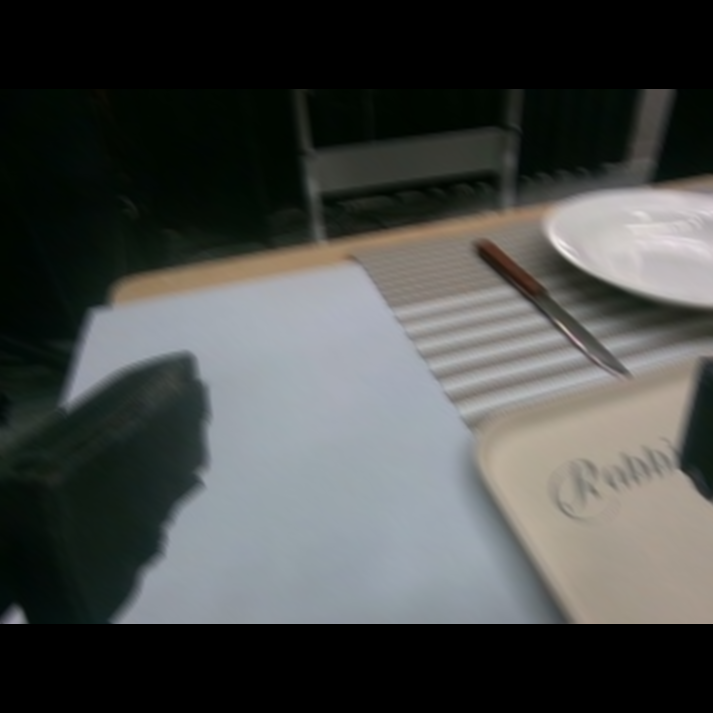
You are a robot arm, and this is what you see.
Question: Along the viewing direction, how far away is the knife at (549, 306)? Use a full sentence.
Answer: From the viewpoint of this photo, the knife at (549, 306) is 0.351 meters away.

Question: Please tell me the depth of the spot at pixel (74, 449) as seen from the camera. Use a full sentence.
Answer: The spot at pixel (74, 449) is at a depth of 0.063 meters.

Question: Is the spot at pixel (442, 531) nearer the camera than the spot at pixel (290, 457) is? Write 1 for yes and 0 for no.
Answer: 1

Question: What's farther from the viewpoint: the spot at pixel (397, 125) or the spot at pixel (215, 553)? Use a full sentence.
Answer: For the spot at pixel (397, 125) versus the spot at pixel (215, 553), the deeper object is the spot at pixel (397, 125).

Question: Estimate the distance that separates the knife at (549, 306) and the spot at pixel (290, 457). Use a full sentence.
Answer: The real-world distance between the knife at (549, 306) and the spot at pixel (290, 457) is approximately 0.220 meters.

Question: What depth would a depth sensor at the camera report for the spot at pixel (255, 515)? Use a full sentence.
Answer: Measured from the camera, the spot at pixel (255, 515) is 0.236 meters away.

